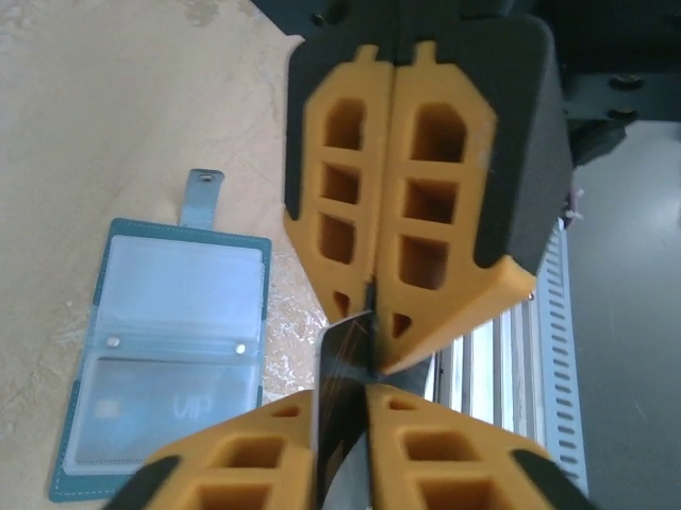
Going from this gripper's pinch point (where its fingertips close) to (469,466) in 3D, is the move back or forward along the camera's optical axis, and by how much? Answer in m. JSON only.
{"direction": "back", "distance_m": 0.035}

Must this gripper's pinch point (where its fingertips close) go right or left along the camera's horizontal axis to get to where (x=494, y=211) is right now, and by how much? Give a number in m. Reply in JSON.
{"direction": "right", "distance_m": 0.026}

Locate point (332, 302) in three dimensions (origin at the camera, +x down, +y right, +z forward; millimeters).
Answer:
(11, -1, 93)

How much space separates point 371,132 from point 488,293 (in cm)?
3.8

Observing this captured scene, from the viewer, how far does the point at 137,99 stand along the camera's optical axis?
0.308m

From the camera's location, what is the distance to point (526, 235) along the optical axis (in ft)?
0.249

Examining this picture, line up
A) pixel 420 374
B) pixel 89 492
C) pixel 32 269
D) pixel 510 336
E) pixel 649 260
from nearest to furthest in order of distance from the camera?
pixel 420 374 → pixel 89 492 → pixel 32 269 → pixel 510 336 → pixel 649 260

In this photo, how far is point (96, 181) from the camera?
27.4cm

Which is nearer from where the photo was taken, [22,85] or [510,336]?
[22,85]

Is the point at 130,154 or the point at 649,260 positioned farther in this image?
the point at 649,260

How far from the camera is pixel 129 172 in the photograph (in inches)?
11.21

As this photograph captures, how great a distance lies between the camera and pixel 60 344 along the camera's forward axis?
233mm

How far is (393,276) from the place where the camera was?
84 millimetres

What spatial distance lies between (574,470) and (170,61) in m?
0.461

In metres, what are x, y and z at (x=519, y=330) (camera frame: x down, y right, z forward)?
(0.069, 0.160, 0.360)

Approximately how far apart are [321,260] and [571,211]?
43.0 centimetres

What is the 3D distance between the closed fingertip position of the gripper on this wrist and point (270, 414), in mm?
22

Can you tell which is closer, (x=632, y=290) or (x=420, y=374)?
(x=420, y=374)

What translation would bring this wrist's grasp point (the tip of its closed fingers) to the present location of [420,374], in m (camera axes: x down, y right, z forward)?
(-0.002, 0.022, 0.017)

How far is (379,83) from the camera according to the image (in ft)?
0.257

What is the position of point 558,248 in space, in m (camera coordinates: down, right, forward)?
(-0.004, 0.224, 0.416)

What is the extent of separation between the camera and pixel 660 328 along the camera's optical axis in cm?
42.7

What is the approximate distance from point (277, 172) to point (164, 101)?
101mm

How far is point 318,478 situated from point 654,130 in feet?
2.378

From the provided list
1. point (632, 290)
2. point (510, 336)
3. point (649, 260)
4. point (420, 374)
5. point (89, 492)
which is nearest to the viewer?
point (420, 374)

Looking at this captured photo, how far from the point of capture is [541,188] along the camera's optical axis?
7.6cm

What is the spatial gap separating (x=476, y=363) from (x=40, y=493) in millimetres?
290
